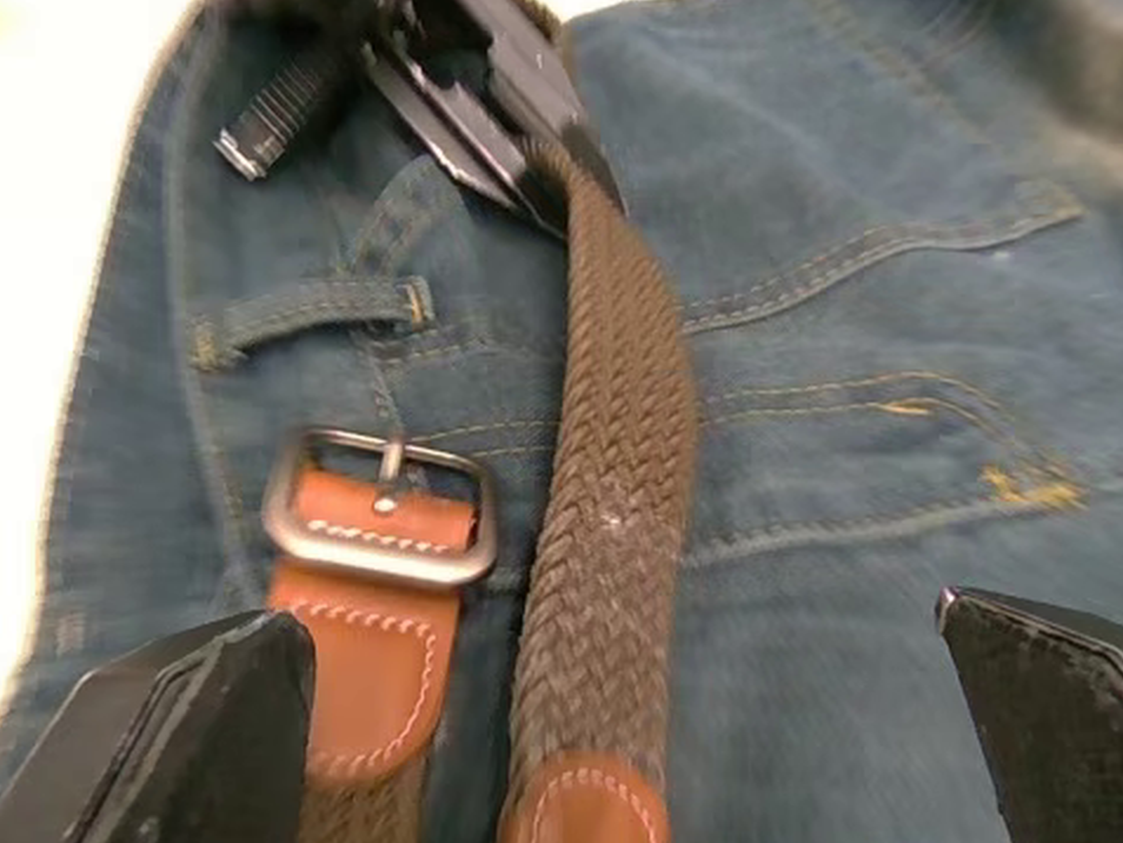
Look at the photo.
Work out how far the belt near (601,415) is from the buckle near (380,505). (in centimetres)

3.9 centimetres.

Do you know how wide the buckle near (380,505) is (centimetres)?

3.7 centimetres.

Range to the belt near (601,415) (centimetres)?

15.3 centimetres.

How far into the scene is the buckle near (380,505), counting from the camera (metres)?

0.148 metres.

